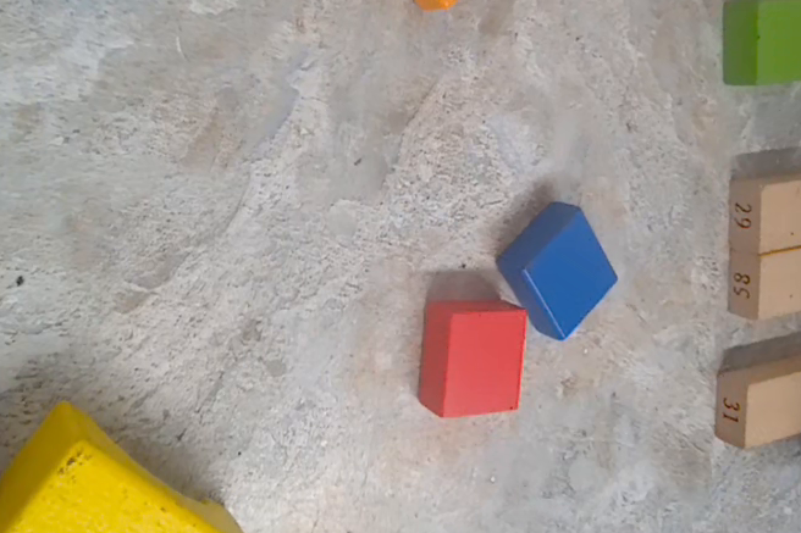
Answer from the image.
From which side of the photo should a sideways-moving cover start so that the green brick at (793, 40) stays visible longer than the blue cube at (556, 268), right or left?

Left.

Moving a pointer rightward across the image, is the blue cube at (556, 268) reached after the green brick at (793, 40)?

No.

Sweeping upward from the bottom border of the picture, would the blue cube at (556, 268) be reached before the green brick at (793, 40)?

Yes.

